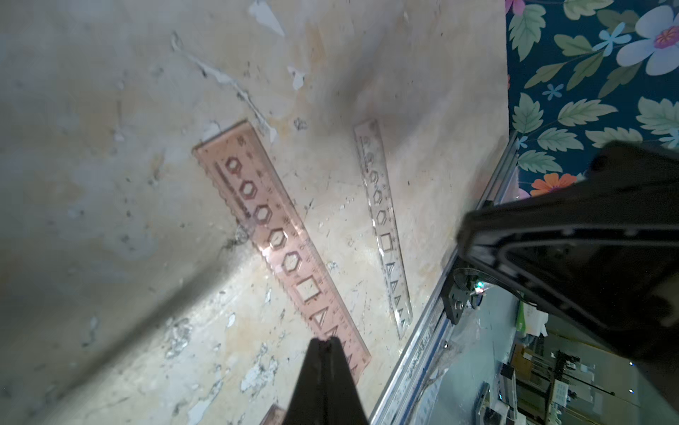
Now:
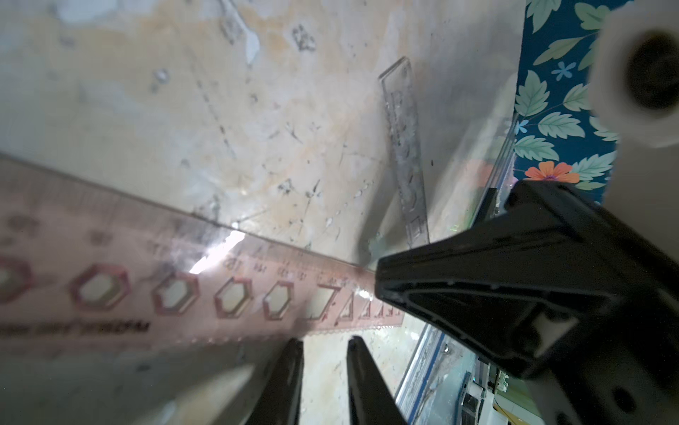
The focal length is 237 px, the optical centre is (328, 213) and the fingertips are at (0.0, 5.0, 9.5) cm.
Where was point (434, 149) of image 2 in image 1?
[409, 170]
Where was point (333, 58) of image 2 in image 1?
[319, 129]
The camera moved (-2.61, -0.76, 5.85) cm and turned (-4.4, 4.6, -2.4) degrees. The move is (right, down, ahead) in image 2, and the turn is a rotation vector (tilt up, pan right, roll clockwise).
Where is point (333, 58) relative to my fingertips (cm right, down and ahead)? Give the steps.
Match in image 1: (319, 129)
Lens distortion: small
With the camera's turn undone = (319, 129) rotated by (4.4, -4.6, 2.4) degrees = (303, 107)
Parallax in y = 107 − 58 = 49 px
Pixels from centre = 107 − 213 = -106 px
Depth = (focal length × move down − pixels from centre × move ahead) ÷ parallax = (237 × (-0.76) − (-106) × 5.85) ÷ 49 = (-180.12 − (-620.1)) ÷ 49 = 439.98 ÷ 49 = 9.0 cm
Right of the camera ≈ 0.2 cm
Down from the camera ≈ -5.5 cm
Offset = (right, down, depth) − fingertips = (0.2, -5.5, 9.0) − (0.0, 5.0, 9.5) = (0.2, -10.5, -0.5) cm
Would closing now pinch that exact spot? no
